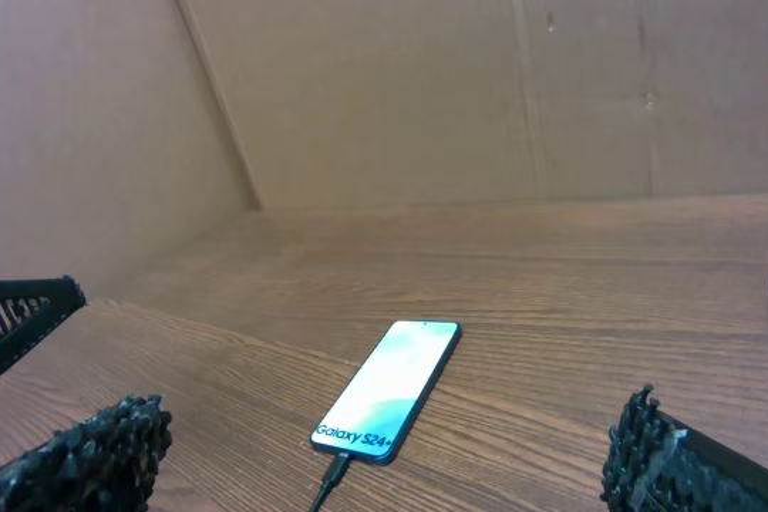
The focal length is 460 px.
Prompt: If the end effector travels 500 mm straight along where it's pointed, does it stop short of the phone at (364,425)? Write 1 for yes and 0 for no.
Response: 0

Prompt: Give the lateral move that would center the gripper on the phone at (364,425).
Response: Left: 24 mm.

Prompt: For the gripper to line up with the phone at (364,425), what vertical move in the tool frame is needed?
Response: Down: 195 mm.

